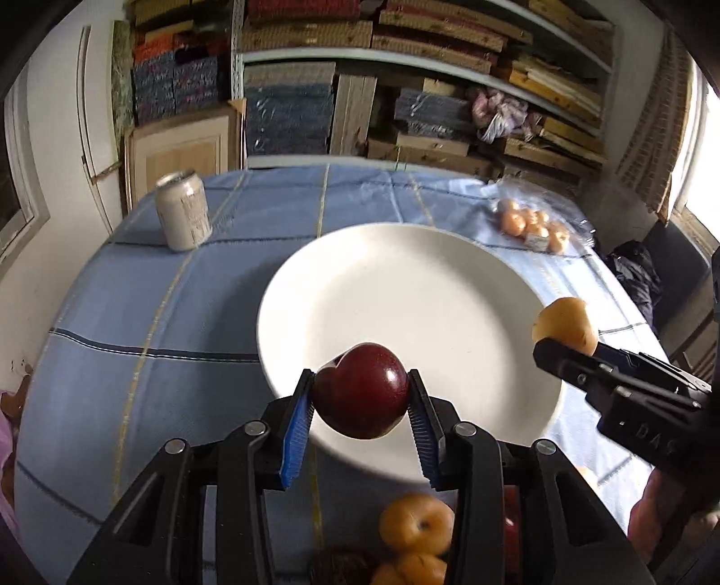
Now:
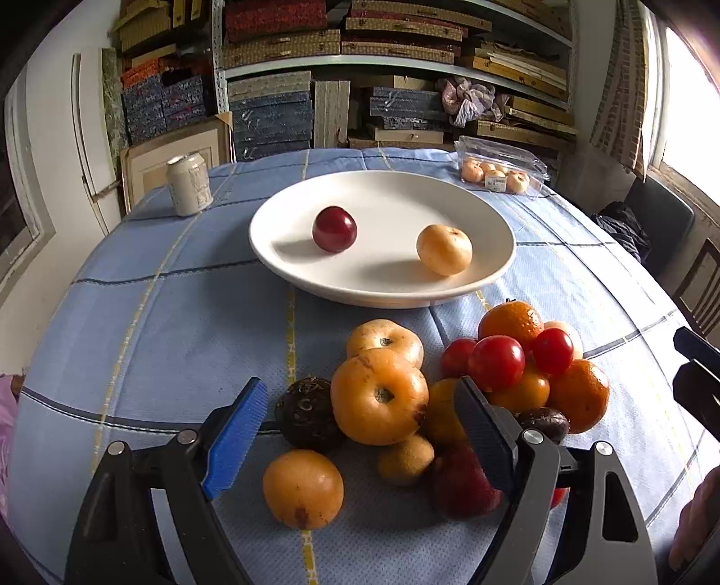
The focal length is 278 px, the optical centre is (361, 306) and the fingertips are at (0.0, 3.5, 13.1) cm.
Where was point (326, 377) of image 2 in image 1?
[357, 545]
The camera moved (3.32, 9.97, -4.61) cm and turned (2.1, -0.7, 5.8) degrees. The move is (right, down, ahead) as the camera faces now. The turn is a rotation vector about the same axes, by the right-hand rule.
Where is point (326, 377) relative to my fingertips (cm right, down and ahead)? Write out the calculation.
Match in image 1: (357, 545)
Lens distortion: too large to triangulate
Depth by eye ≈ 16.9 cm
Right of the camera ≈ -2.2 cm
Down from the camera ≈ 4.5 cm
Offset = (right, down, depth) - fingertips = (-2.2, 4.5, 16.9) - (0.0, 3.5, 13.1) = (-2.2, 1.0, 3.8) cm
Would the fingertips close on that exact spot? no
